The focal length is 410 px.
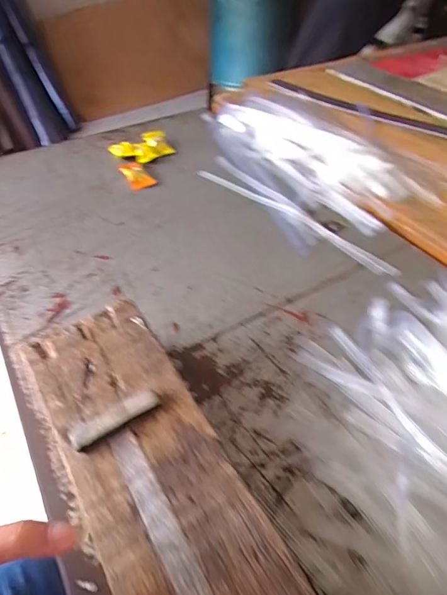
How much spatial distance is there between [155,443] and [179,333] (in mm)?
119

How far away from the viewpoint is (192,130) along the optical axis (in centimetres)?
54.6

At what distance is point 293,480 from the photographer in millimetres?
230

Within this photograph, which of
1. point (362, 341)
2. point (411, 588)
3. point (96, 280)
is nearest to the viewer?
point (411, 588)

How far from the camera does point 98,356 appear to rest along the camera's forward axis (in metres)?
0.232

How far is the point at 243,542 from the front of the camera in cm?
16.5

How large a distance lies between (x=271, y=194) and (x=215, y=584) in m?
0.356

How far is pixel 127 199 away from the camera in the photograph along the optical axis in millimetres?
431

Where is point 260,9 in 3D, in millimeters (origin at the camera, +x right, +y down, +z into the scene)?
(167, -1305, 1838)

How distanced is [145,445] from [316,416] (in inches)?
4.53

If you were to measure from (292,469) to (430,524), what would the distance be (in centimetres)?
7.2

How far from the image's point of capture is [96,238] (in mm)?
392

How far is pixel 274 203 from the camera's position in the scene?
415mm

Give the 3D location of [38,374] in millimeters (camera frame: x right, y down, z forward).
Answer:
(-103, 43, 225)

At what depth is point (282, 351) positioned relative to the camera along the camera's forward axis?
29.2 cm

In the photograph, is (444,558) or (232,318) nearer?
(444,558)

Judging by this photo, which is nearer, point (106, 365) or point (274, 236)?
point (106, 365)

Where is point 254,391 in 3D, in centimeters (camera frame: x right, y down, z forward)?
(2.0, 6.3, 27.0)

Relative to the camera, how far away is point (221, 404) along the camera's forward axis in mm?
263

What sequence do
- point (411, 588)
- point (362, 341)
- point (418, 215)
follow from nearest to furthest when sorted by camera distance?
point (411, 588), point (362, 341), point (418, 215)

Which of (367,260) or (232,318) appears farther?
(367,260)

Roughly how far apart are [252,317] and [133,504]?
0.551 feet

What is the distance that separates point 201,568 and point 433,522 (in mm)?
117
